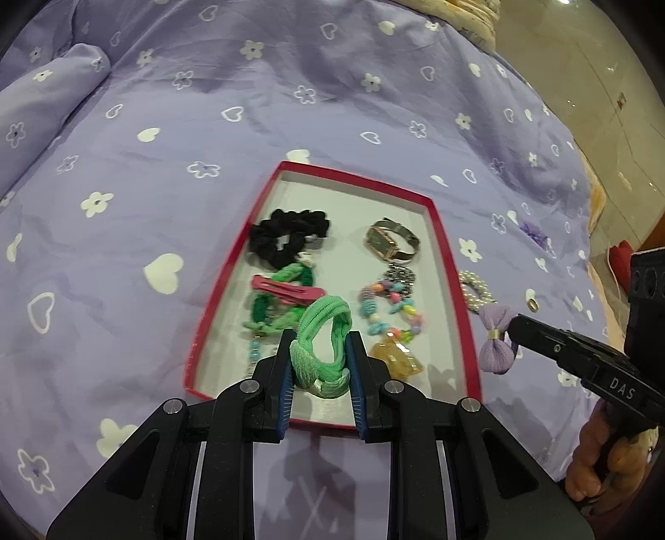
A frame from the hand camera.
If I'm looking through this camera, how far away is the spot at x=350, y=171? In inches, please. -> 14.2
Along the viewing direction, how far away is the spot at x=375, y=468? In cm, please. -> 12.8
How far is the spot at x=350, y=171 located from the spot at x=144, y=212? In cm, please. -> 28.3
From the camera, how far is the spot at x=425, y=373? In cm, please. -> 19.2
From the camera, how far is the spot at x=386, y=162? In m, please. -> 0.383
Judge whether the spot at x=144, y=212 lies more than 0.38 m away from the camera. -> no
